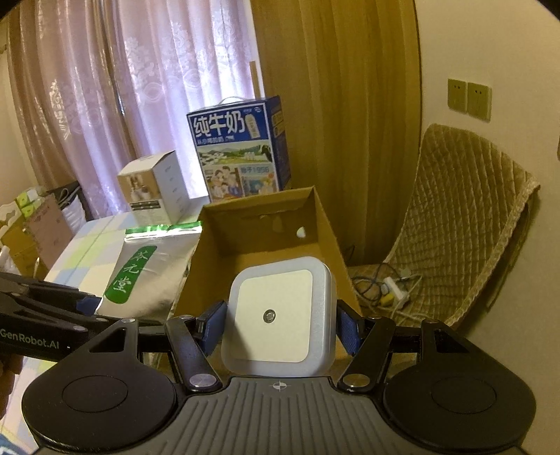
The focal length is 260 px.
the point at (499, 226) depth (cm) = 40
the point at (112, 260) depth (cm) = 60
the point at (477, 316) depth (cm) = 57
